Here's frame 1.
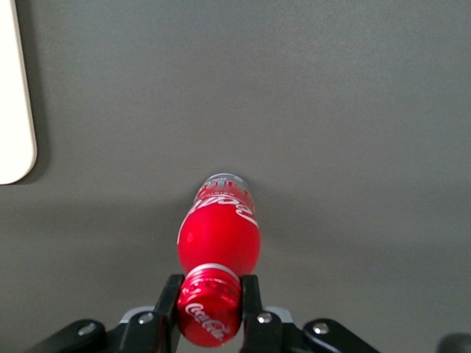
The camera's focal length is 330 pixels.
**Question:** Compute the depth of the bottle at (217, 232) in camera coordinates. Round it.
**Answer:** 7 inches

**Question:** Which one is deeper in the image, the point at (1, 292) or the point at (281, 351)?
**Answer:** The point at (1, 292)

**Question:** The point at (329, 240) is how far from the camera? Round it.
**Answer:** 12 inches

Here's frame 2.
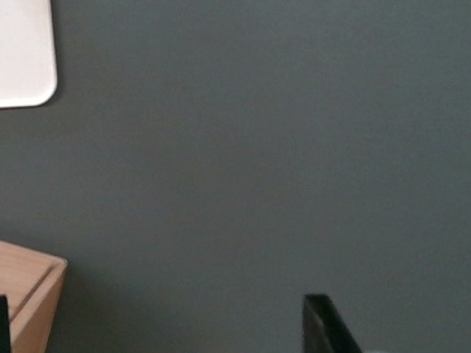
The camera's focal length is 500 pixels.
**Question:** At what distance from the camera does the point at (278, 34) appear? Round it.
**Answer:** 26 inches

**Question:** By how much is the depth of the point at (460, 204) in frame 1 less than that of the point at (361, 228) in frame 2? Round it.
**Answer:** 16 inches

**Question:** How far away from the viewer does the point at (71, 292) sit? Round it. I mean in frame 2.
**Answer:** 27 inches

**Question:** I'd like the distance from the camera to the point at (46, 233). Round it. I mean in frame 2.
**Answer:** 26 inches

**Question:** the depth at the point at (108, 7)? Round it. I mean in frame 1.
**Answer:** 11 inches

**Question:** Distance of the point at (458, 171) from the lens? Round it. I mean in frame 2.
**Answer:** 28 inches

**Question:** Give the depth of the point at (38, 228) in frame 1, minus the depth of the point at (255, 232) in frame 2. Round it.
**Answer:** -16 inches

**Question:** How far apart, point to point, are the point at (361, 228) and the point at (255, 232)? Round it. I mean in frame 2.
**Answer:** 6 inches

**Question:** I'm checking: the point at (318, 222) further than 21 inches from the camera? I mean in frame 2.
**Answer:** Yes

